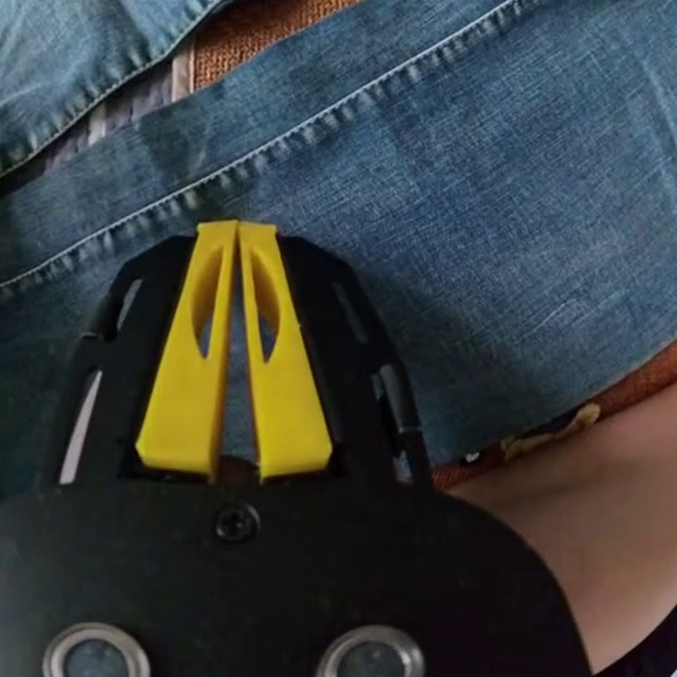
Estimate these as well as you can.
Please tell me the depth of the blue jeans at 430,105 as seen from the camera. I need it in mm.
about 215 mm

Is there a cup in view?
No, there's no cup.

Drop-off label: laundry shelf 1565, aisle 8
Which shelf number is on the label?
Shelf 1565

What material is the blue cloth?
Denim

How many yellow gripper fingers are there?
Two yellow fingers

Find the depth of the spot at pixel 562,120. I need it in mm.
about 222 mm

